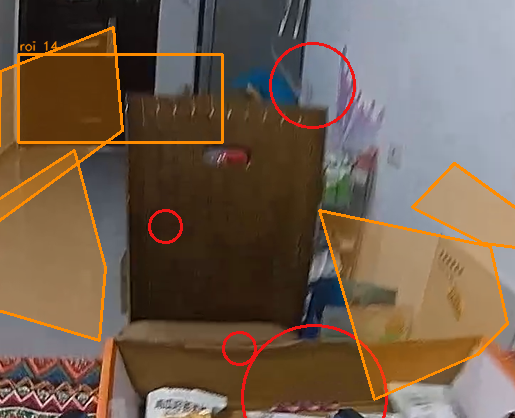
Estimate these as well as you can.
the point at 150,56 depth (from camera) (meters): 4.35
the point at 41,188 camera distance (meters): 3.39
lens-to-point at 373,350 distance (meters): 0.43
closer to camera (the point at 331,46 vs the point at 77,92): point at 331,46
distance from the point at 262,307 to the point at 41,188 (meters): 2.74
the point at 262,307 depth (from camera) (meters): 1.09
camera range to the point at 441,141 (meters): 1.50
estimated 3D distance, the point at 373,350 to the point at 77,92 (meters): 4.36
